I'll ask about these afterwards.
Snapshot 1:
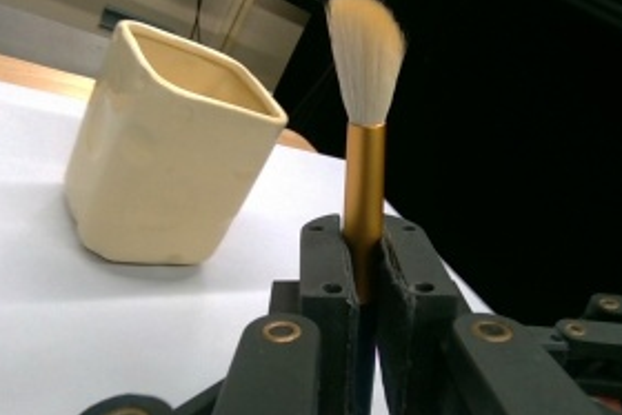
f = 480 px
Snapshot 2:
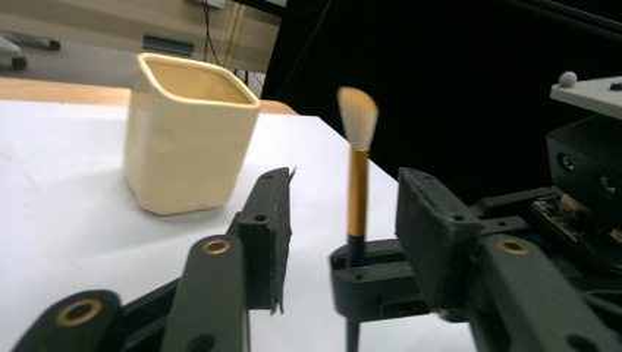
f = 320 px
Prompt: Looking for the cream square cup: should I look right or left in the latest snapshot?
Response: Left

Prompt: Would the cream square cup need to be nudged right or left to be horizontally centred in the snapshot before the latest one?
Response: Right

